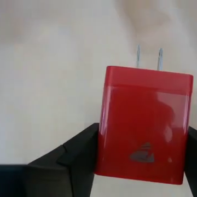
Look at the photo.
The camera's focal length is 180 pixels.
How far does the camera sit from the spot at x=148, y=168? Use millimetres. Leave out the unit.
84
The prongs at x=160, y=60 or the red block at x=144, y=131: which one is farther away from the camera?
prongs
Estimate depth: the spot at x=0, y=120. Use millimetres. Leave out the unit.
182
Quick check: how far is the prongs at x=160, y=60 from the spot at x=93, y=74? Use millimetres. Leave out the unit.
59
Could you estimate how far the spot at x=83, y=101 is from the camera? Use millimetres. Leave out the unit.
161
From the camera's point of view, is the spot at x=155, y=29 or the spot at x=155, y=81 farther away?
spot at x=155, y=29
